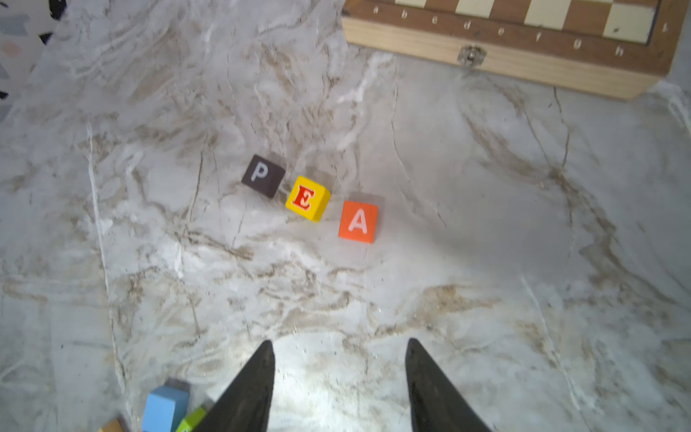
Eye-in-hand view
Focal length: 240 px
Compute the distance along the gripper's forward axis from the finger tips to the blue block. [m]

0.056

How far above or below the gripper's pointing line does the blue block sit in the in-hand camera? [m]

0.140 down

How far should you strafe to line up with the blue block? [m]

0.151 left

